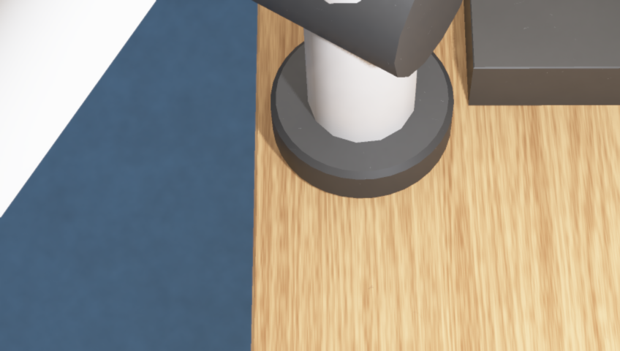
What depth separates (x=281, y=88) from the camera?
0.941 m

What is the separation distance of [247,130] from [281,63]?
3.479 ft

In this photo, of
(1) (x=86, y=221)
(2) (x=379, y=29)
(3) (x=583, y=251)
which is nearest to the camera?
(2) (x=379, y=29)

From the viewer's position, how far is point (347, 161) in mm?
913

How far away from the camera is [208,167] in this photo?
6.514 ft

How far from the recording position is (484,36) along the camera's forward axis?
93.9 centimetres

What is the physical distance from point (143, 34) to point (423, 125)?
1236mm

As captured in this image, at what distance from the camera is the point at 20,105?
0.479 meters

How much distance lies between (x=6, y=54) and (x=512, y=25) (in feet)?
1.745

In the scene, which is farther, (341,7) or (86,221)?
(86,221)

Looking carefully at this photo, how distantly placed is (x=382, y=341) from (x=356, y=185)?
106 millimetres

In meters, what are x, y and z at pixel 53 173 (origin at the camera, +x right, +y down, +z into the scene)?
(-0.370, -0.003, 1.989)

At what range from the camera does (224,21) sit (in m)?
2.107

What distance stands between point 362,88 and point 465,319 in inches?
6.56

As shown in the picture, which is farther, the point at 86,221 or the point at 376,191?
the point at 86,221

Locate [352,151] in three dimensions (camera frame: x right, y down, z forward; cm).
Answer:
(2.8, -1.6, 91.6)

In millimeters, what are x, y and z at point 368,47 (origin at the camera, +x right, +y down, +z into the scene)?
(33, -72, 781)

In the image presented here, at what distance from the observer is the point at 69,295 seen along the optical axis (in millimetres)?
1896

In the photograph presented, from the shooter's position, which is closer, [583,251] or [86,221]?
[583,251]

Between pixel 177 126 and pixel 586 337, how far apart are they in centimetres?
120.7

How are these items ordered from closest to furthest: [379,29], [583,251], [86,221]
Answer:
1. [379,29]
2. [583,251]
3. [86,221]

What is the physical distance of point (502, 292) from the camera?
902 mm

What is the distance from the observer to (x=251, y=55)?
207.6 cm
